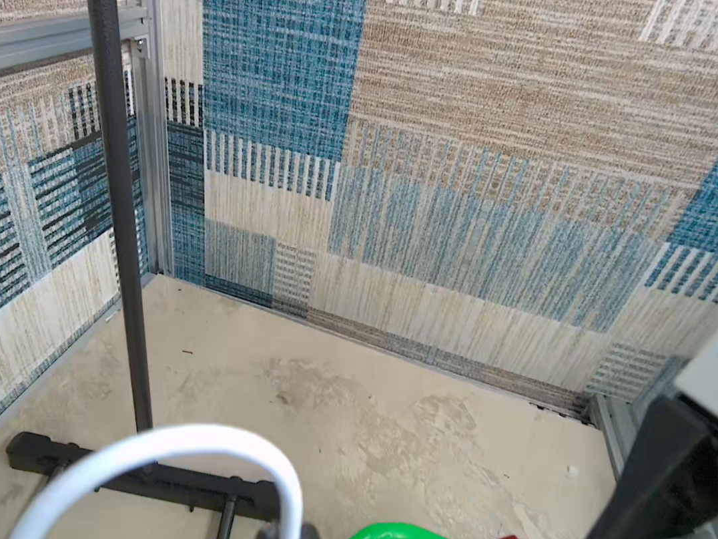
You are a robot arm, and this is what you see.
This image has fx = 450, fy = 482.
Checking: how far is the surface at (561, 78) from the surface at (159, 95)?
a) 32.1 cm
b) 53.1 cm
b) 53.1 cm
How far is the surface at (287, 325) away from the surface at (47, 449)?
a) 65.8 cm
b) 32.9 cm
b) 32.9 cm
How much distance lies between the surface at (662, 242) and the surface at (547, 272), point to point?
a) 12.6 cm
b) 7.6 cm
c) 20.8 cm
a) 12.6 cm
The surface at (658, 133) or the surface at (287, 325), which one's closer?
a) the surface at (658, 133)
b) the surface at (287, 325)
a) the surface at (658, 133)
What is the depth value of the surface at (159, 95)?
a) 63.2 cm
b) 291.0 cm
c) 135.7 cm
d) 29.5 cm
a) 63.2 cm
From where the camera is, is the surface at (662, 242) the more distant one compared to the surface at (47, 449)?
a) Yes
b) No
a) Yes
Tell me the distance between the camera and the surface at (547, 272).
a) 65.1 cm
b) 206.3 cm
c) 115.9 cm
a) 65.1 cm
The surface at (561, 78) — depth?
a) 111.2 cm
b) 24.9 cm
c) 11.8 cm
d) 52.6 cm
d) 52.6 cm
